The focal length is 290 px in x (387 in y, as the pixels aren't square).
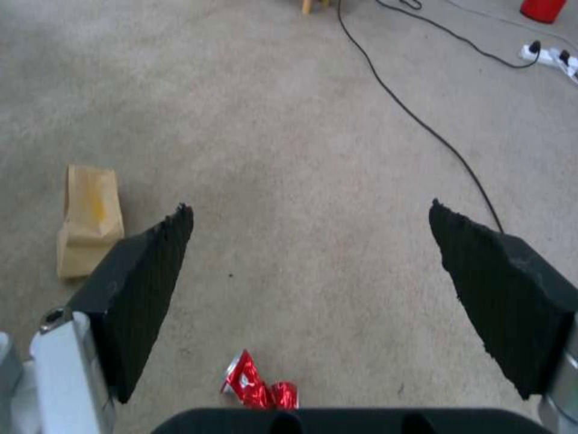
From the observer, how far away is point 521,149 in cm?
88.1

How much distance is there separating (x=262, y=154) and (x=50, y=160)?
45.5 centimetres

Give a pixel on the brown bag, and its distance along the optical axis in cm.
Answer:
[90,219], 47.3 cm

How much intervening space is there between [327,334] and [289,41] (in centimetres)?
87.6

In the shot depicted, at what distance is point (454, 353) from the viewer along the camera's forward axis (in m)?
0.497

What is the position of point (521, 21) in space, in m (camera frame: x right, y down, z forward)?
(1.246, -0.799, 1.578)

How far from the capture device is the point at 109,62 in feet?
2.820

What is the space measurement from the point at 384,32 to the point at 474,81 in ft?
1.286

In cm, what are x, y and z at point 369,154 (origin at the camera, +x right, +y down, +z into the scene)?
(21.0, -12.8, 77.2)

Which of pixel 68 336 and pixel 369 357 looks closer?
pixel 68 336

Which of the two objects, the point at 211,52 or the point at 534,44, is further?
the point at 534,44

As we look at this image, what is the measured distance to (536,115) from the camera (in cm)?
101.5

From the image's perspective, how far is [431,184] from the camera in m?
0.738

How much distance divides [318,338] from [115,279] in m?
0.439

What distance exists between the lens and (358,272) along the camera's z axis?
56.4cm

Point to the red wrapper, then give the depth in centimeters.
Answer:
[259,386], 39.5 centimeters

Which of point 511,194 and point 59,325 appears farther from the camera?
point 511,194

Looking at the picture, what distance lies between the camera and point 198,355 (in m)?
0.445

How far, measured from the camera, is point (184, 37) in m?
0.999
